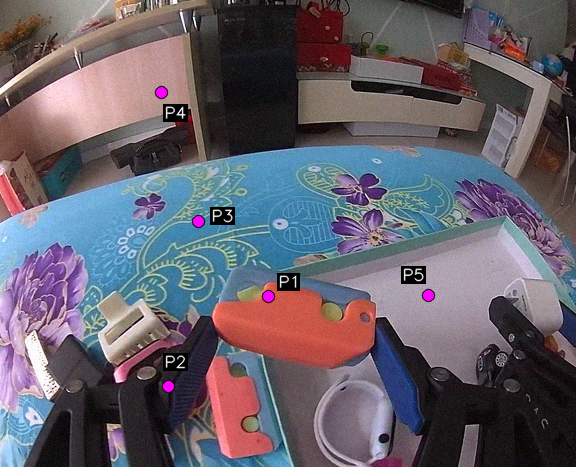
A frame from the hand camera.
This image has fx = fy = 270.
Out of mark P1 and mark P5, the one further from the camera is mark P5.
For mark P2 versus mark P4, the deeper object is mark P4.
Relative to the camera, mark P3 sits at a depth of 265 mm.
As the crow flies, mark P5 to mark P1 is 161 mm.
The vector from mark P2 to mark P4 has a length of 1379 mm.
